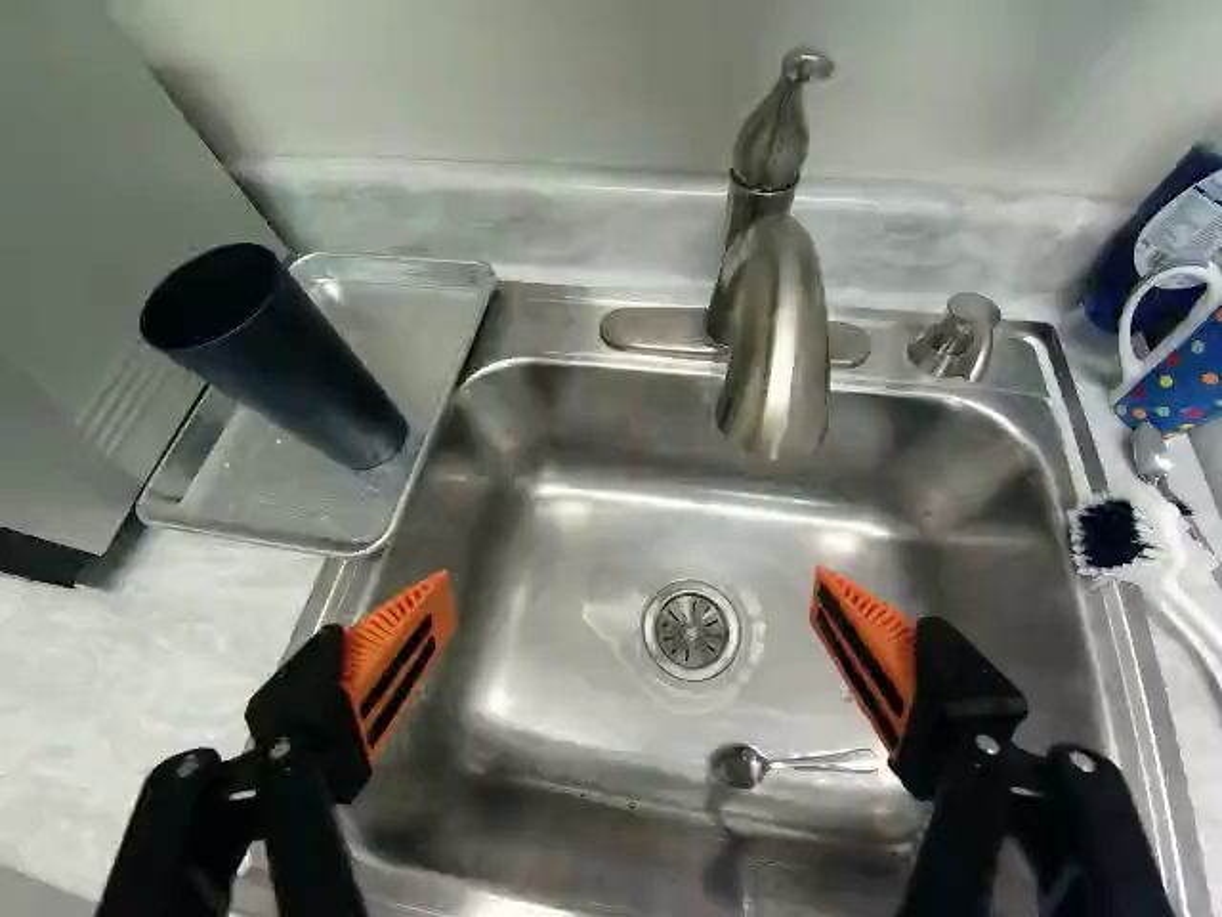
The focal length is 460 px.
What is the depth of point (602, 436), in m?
0.540
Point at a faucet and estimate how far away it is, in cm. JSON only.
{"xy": [766, 314], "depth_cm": 20.5}
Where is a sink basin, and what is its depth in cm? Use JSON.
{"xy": [631, 558], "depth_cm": 57.4}
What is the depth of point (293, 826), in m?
0.088
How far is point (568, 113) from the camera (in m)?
0.391
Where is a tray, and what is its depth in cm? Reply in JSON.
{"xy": [235, 478], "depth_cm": 40.8}
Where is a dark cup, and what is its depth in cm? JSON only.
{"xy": [294, 381], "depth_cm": 29.8}
